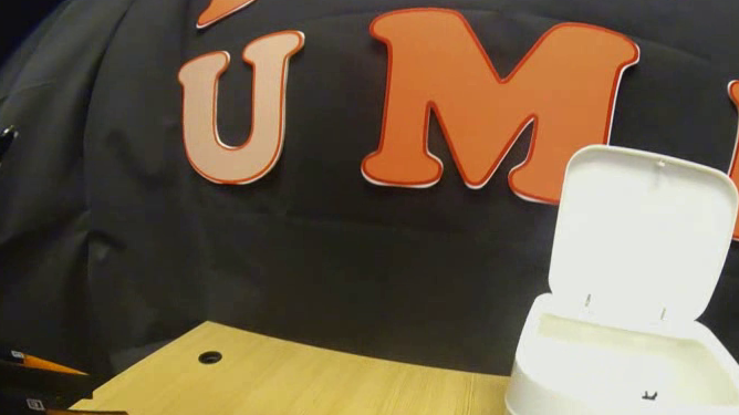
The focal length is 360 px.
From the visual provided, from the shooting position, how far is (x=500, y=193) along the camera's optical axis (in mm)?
472

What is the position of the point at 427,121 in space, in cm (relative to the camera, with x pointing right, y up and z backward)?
(7.5, 13.9, -48.1)

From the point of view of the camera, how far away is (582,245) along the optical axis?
0.33 metres

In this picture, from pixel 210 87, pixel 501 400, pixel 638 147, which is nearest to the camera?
pixel 638 147

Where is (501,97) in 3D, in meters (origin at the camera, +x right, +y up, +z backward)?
(0.166, 0.176, -0.439)

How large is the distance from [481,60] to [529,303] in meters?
0.42

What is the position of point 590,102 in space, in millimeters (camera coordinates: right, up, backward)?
(279, 180, -396)

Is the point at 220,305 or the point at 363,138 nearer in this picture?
the point at 363,138

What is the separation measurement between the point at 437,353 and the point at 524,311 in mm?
185

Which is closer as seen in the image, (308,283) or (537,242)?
(537,242)

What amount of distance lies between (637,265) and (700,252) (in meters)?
0.08

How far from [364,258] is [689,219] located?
470mm

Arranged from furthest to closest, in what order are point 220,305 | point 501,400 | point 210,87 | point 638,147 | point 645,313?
point 220,305
point 210,87
point 501,400
point 638,147
point 645,313

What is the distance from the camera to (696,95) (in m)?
0.33

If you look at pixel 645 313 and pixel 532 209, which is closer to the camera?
pixel 645 313

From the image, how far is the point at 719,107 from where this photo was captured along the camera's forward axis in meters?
0.31

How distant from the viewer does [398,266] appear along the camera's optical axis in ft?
1.84

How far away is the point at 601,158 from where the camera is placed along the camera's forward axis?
0.30 meters

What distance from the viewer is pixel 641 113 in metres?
0.37

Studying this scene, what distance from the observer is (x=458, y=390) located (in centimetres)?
50.2

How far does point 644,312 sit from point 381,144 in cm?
42.6

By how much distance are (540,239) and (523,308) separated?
0.13 metres

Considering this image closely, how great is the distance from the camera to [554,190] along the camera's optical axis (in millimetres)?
441
